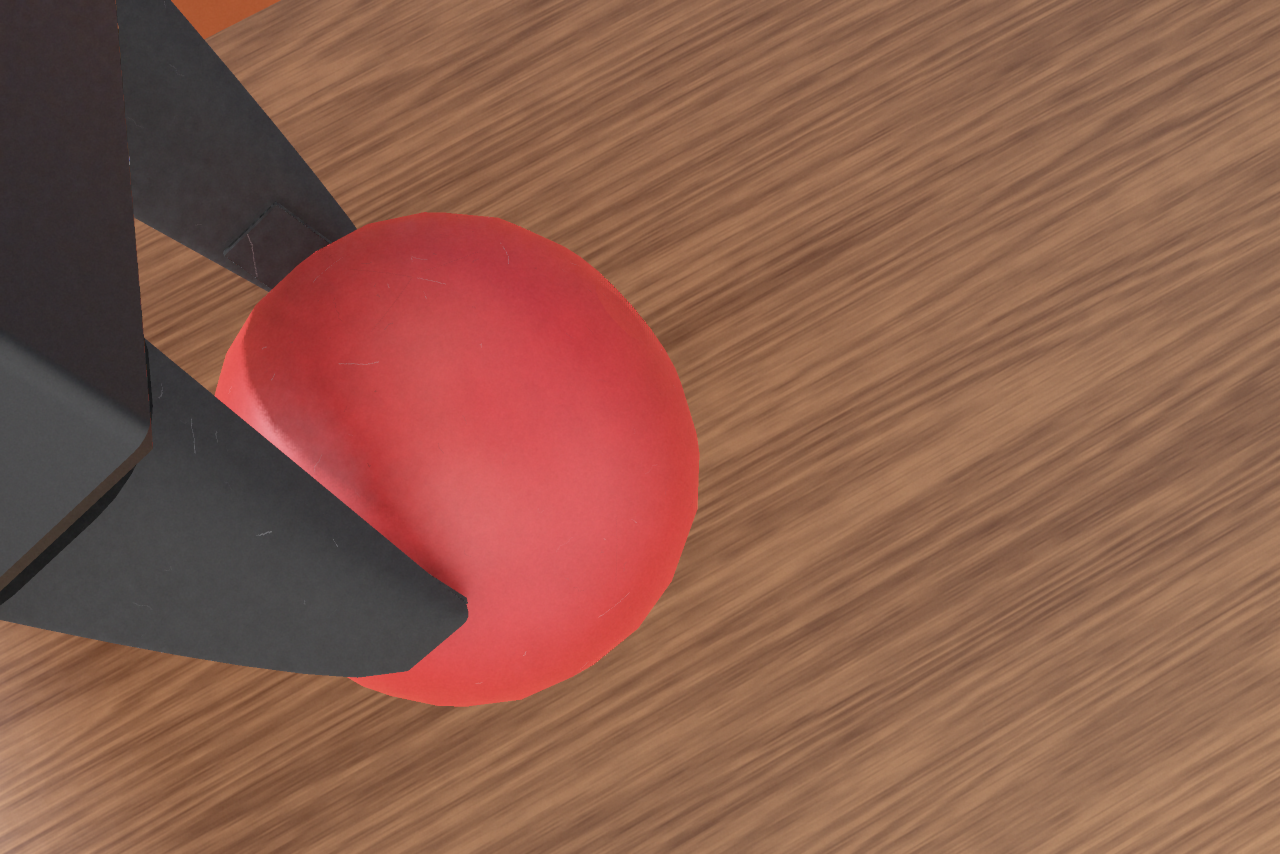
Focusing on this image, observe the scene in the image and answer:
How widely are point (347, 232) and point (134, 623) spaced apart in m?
0.111

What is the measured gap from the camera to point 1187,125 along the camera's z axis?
1280 millimetres

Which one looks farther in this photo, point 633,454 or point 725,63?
point 725,63

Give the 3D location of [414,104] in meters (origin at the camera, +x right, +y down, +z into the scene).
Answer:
(-0.133, -0.190, 1.299)

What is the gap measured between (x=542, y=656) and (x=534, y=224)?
971 millimetres

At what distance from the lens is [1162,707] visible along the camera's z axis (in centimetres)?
117.0

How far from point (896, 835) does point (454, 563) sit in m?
0.890

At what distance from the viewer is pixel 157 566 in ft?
0.818

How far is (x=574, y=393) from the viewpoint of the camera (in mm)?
303

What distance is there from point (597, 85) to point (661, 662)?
348mm

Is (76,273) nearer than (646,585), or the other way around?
(76,273)

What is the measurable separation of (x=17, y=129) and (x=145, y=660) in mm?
986

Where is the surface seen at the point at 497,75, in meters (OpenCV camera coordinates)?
(-0.084, -0.208, 1.304)

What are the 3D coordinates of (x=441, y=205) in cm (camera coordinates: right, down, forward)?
(-11.5, -12.8, 127.7)

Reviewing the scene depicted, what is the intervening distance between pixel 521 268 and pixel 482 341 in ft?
0.054

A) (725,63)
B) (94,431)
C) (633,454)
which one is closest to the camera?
(94,431)

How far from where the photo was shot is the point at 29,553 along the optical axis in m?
0.227

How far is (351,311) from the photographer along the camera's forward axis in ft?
1.000

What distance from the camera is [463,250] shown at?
312 millimetres

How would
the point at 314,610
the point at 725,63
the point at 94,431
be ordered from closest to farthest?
the point at 94,431 → the point at 314,610 → the point at 725,63

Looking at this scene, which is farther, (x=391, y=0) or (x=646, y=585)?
(x=391, y=0)

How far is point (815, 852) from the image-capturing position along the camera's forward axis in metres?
1.151

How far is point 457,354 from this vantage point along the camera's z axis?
29.9 centimetres
